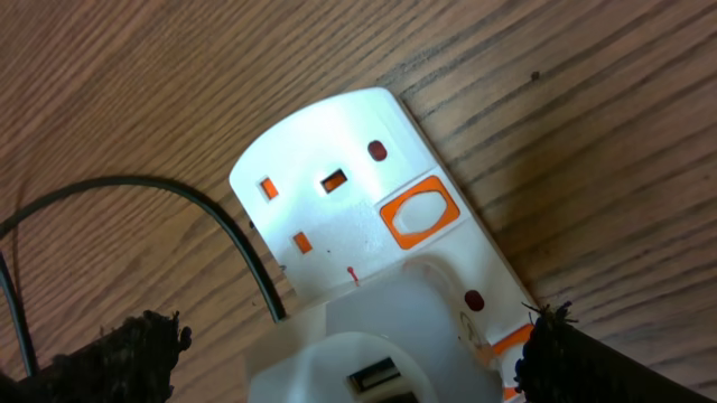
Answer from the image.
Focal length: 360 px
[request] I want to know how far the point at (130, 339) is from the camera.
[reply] About 7.5 centimeters.
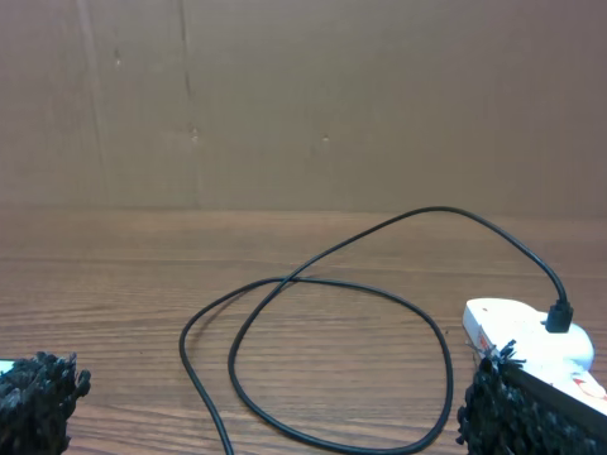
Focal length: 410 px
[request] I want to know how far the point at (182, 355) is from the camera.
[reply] About 33.5 centimeters.
